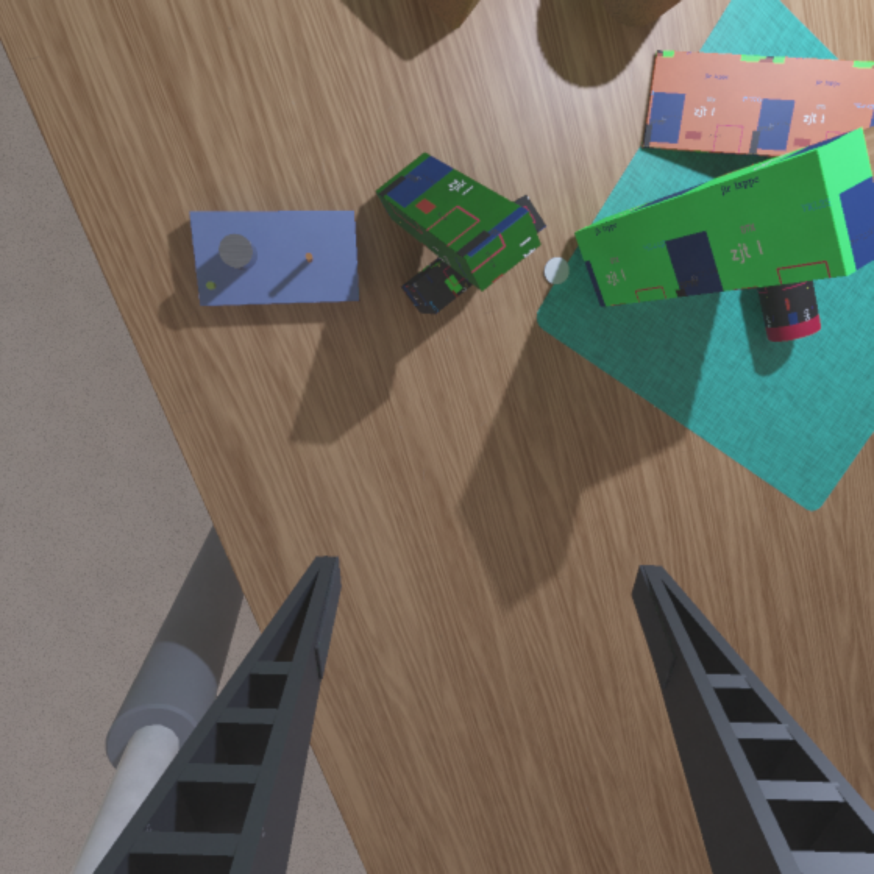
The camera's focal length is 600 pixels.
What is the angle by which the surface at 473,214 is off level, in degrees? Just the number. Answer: 58
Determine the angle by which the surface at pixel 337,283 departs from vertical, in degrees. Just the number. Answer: 90
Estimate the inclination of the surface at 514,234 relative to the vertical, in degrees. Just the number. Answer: 60
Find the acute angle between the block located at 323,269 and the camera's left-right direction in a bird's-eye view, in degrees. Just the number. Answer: 2
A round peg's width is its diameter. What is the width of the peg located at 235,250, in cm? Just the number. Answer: 2.6
